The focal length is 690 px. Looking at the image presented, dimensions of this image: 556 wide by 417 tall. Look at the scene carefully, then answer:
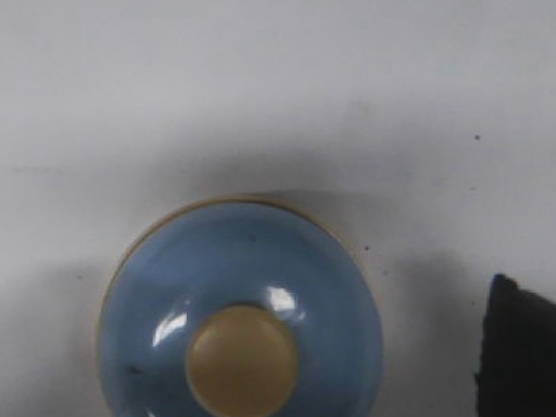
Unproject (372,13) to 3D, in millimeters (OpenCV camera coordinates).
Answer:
(24, -50, 177)

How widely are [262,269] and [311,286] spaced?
1.0 cm

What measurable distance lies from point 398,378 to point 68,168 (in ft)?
0.311

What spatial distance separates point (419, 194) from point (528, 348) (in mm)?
84

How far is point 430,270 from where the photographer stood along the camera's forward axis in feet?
0.568

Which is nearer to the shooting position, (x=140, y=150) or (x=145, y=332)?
(x=145, y=332)

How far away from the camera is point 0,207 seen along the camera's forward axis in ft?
0.545

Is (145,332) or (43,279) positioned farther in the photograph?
(43,279)

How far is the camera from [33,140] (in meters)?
0.168

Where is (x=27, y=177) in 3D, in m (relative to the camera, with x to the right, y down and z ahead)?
(-0.061, -0.008, 0.167)

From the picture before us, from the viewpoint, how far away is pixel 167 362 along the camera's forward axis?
0.131 metres

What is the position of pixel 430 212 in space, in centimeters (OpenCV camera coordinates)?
(3.7, 0.1, 17.4)

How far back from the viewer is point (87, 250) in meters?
0.167

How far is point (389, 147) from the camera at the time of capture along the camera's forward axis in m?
0.174

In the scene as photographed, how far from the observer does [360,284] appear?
0.473 ft

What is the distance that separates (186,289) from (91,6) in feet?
0.272

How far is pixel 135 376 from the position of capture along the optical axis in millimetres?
132

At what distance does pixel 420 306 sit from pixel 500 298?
7.2cm

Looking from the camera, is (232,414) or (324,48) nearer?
(232,414)

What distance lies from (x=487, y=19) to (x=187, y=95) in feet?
0.258

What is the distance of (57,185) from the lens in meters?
0.167
